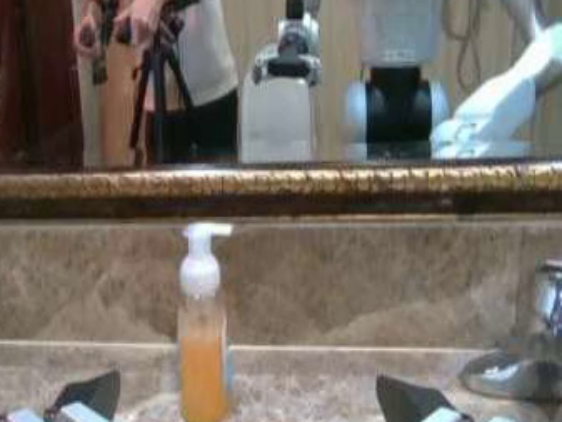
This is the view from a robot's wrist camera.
Q: Need depth of the surface at (436, 172) from the camera. Answer in meters. Digits only.
A: 0.62
Q: Where along the depth axis is the surface at (429, 117), counting from the camera, in meters? Digits only.
A: 1.33
Q: How far away from the viewer does the surface at (204, 95) sit, in meters? Digits only.
A: 1.66
